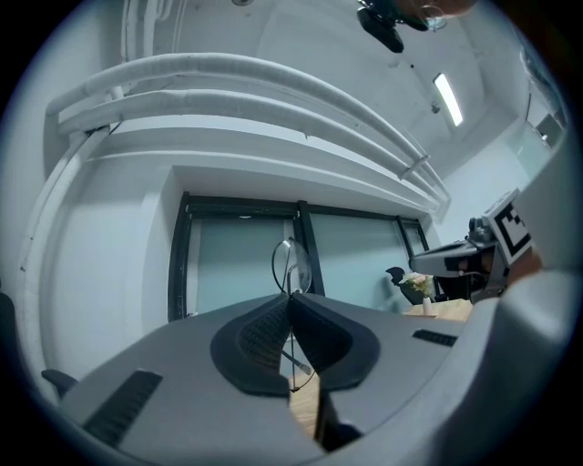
[request] depth of the spot at pixel (244, 238)
Use centimetres. Roughly is fine.
[reply] 93
[request] Could you estimate how far the spot at pixel (322, 265) is from the camera? Use centimetres. Roughly is fine.
[reply] 107
[request] If you stretched a string from the spot at pixel (363, 186) straight to the spot at pixel (217, 285), how long would it be? Use centimetres. Roughly is fine.
[reply] 144
[request] The spot at pixel (363, 186) — depth? Use centimetres. Roughly is fine.
[reply] 118
[request] please estimate depth for the spot at pixel (217, 285)
Use centimetres. Roughly is fine.
[reply] 75
[request] Camera-to-spot at pixel (236, 261) range? Use centimetres. Roughly is fine.
[reply] 85
